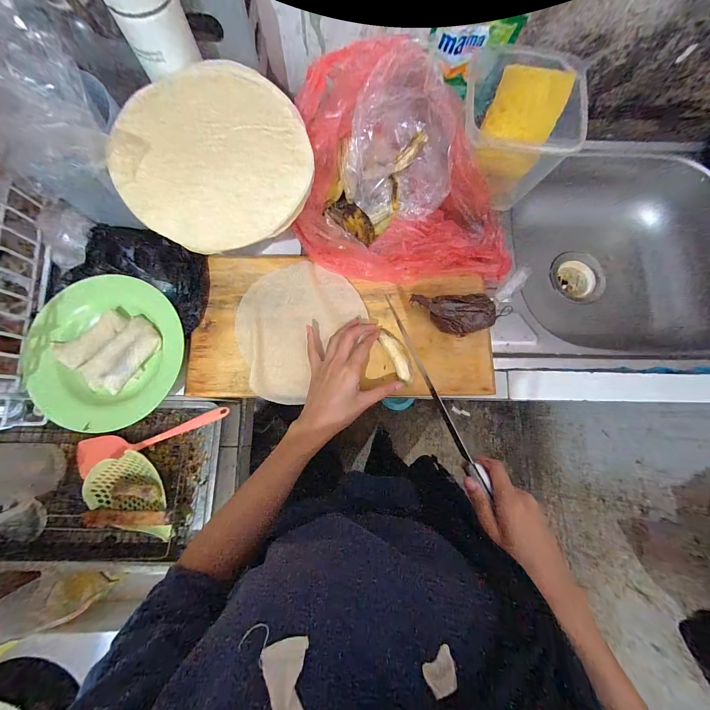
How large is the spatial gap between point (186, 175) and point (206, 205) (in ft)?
0.12

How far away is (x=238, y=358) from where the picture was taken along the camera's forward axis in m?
0.39

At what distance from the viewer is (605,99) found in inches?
18.96

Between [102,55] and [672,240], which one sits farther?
[672,240]

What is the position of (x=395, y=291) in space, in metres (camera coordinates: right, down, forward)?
(0.056, -0.087, 0.417)

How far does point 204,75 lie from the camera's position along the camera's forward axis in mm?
323

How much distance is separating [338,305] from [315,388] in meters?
0.12

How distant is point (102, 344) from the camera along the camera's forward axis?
39.4 centimetres

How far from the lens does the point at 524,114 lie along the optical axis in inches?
12.51

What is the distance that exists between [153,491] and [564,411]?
45.89 inches

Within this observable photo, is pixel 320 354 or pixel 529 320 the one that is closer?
pixel 320 354

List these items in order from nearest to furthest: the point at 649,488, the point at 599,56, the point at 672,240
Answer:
the point at 599,56, the point at 672,240, the point at 649,488

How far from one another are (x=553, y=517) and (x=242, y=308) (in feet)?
4.17

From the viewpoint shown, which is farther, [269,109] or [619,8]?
[619,8]

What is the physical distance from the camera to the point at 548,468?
1082mm

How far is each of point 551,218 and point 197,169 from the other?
72.1 centimetres

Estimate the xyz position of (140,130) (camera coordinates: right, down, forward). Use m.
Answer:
(-0.217, -0.227, 0.305)

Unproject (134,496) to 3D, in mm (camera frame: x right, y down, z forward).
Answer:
(-414, 265, 567)

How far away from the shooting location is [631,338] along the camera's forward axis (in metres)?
0.59

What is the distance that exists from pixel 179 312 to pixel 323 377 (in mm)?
209

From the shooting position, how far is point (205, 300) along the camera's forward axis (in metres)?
0.41

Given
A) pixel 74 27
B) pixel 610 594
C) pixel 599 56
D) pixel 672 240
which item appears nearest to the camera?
pixel 74 27

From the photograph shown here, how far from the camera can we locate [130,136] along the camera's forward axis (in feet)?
0.99
